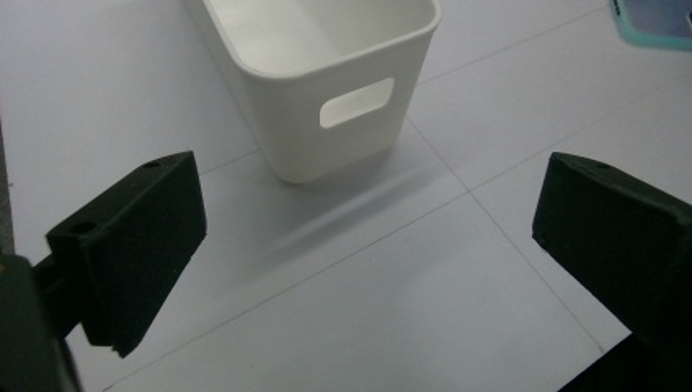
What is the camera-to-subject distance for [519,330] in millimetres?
183

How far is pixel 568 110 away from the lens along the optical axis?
260 mm

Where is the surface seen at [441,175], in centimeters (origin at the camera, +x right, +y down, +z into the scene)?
(6.2, -1.3, 22.9)

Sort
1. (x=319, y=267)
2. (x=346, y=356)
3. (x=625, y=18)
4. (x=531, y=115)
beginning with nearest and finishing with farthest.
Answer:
(x=346, y=356), (x=319, y=267), (x=531, y=115), (x=625, y=18)

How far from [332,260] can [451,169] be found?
0.10 meters

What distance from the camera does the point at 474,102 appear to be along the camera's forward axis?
0.26 m

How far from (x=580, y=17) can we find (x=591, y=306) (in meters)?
0.27

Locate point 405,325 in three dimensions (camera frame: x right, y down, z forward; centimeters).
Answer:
(3.1, 6.7, 18.3)

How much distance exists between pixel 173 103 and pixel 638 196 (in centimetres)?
26.6

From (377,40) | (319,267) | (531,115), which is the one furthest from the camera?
(531,115)

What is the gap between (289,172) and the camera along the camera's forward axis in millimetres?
206

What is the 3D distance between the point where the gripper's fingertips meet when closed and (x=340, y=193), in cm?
11.3

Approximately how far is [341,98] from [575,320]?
0.20m

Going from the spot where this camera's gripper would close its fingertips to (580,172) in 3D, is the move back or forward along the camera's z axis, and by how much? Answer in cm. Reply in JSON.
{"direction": "back", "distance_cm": 3.0}

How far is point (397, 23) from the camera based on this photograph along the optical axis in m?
0.19

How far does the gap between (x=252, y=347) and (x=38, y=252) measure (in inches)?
5.23

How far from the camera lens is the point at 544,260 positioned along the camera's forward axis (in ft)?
0.67

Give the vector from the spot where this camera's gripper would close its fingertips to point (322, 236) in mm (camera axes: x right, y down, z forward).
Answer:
(-19, 28, 98)

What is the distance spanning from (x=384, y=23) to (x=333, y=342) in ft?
0.58

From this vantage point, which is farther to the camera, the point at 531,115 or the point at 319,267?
the point at 531,115

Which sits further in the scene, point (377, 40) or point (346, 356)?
point (377, 40)

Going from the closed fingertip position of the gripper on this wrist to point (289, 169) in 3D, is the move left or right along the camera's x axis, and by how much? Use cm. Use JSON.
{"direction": "left", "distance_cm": 3.7}

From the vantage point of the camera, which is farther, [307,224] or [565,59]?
[565,59]

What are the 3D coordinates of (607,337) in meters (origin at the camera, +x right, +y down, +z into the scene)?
(0.136, 0.073, 0.183)

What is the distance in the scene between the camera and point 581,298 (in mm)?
193

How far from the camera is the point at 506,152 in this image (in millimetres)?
240

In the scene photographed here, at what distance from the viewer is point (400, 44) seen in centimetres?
15.2
